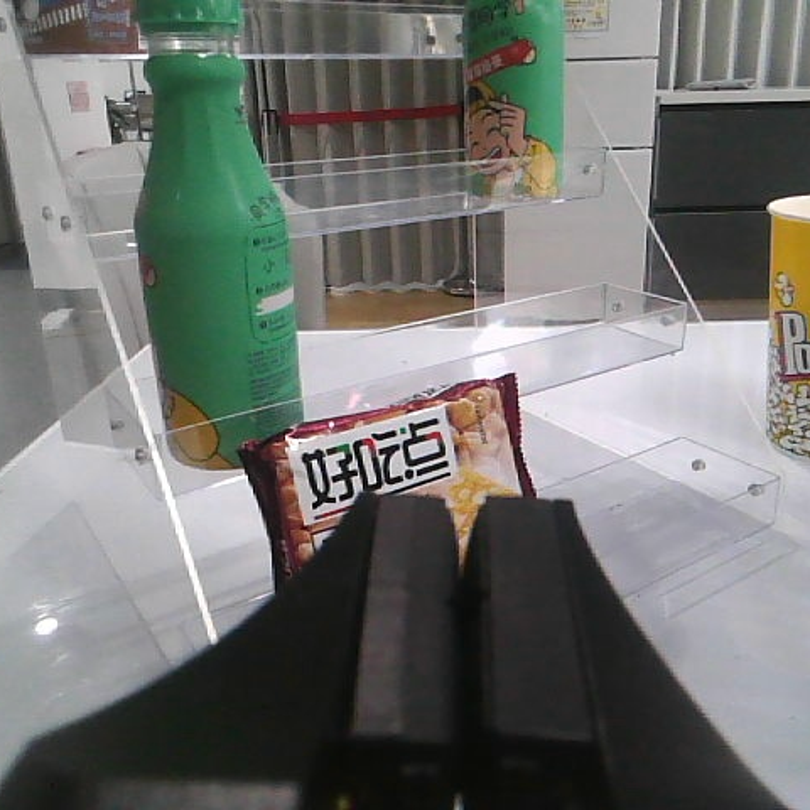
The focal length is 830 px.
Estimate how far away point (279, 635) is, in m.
0.080
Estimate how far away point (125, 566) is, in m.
0.492
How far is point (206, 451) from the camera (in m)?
0.373
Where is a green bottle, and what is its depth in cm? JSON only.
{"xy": [213, 252], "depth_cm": 35.0}
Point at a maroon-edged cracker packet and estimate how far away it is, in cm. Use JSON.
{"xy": [405, 481], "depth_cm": 37.5}
